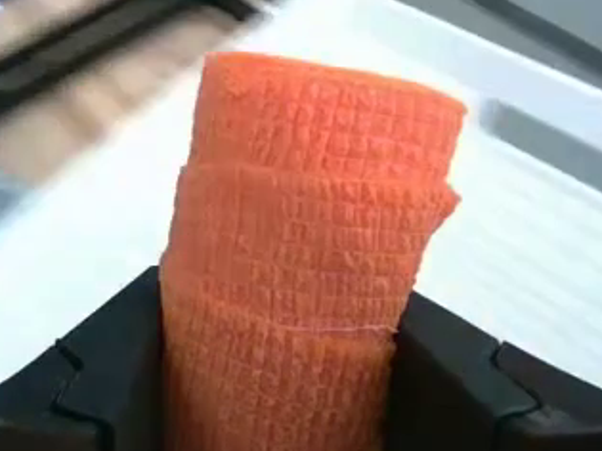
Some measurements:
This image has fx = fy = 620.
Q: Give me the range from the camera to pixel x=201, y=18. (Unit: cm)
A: Seen from the camera, pixel x=201, y=18 lies at a depth of 66.2 centimeters.
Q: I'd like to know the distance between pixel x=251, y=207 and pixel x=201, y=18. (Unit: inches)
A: The estimated distance from pixel x=201, y=18 to pixel x=251, y=207 is 25.0 inches.
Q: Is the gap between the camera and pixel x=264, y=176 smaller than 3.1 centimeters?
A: nope
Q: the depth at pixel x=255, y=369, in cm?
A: The camera is separated from pixel x=255, y=369 by 8.1 centimeters.
